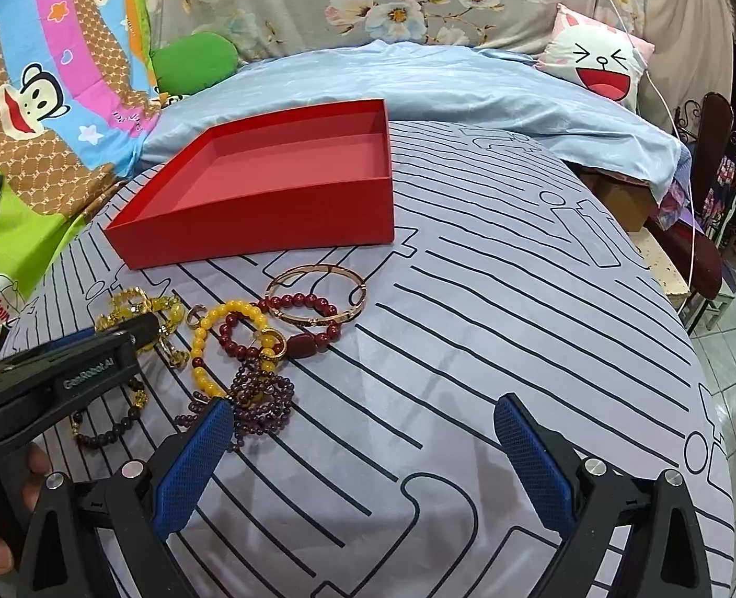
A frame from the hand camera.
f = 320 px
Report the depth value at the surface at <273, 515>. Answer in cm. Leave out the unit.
11.4
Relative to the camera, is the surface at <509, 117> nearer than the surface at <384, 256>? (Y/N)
N
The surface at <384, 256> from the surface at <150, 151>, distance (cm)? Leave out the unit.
57.3
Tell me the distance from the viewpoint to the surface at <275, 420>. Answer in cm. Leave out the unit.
14.3
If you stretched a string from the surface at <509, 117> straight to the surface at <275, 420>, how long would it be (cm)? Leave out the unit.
56.4
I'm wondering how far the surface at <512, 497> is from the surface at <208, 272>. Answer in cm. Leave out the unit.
24.0
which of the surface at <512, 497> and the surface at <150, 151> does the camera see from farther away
surface at <150, 151>
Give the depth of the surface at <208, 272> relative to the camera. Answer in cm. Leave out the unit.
22.5
